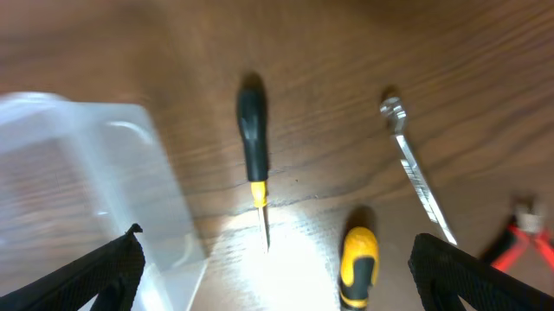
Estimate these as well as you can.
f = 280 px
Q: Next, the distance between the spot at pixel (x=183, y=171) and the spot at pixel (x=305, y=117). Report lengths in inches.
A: Approx. 4.6 inches
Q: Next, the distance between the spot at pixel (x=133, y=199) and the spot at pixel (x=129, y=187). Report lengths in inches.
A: Approx. 0.4 inches
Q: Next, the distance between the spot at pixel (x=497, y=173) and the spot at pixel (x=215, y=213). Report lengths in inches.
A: Approx. 9.5 inches
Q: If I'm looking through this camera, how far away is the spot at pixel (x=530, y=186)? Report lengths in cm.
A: Approx. 22.6 centimeters
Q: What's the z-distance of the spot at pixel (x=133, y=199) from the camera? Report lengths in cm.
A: Approx. 26.0 centimeters
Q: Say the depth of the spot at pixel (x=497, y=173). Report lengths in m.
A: Approx. 0.226 meters
